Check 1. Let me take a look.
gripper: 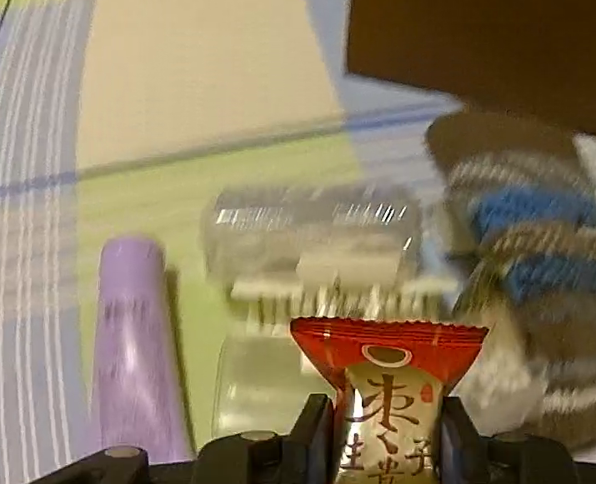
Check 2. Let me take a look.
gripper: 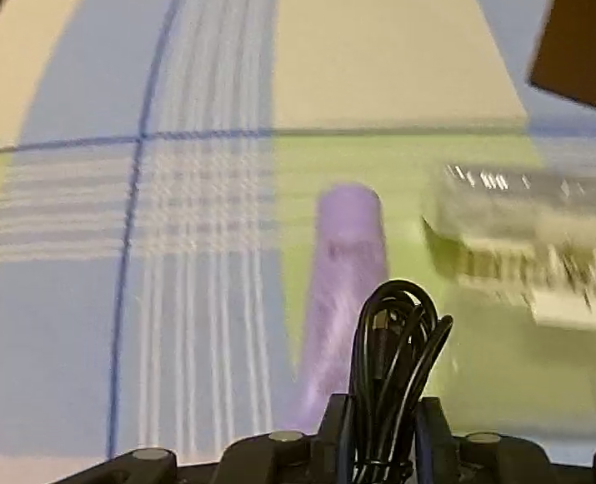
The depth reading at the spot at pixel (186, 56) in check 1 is 0.36 meters.
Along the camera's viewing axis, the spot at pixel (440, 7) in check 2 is 0.41 meters out.
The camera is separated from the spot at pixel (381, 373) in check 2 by 0.14 meters.
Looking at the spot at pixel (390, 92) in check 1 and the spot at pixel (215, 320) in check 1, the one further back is the spot at pixel (390, 92) in check 1.
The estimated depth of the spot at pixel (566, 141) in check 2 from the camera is 0.33 meters.
